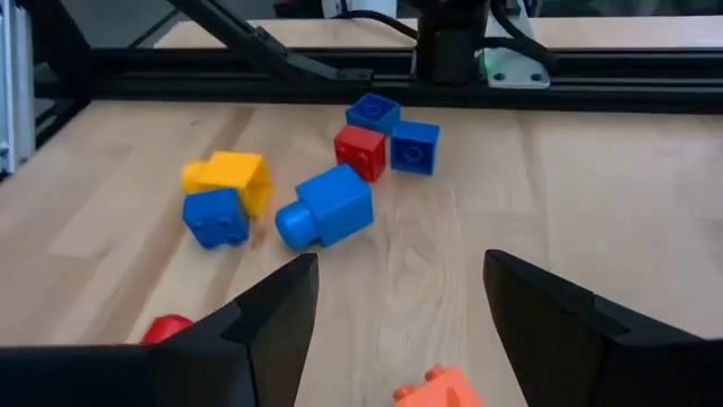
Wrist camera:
Prompt: Quick one: depth of the orange block near 444,388?
1. 4 cm 2. 15 cm 3. 8 cm 4. 2 cm
Response: 2

Prompt: What distance is the spot at pixel 156,284 from the camera at?
1. 102 cm 2. 217 cm 3. 48 cm 4. 22 cm
Response: 4

Prompt: How far off is the orange block near 444,388 from the spot at pixel 78,252?
1. 25 cm 2. 47 cm
Response: 1

Prompt: Relative to the camera, is the spot at pixel 211,323 nearer than the spot at pixel 697,293?
1. No 2. Yes
Response: 2

Prompt: How far away does the spot at pixel 78,252 sit from the point where this was shot?
1. 11 cm 2. 24 cm
Response: 2

Prompt: If you measured straight from the spot at pixel 260,157 to the spot at pixel 280,67 with a ruler, what would you get?
1. 6 cm 2. 21 cm 3. 11 cm
Response: 3

Prompt: Is the spot at pixel 260,157 set back farther from the camera than the spot at pixel 280,67?
1. No 2. Yes
Response: 1

Prompt: I'd like the distance from the camera to the spot at pixel 420,315.
1. 10 cm 2. 20 cm
Response: 2

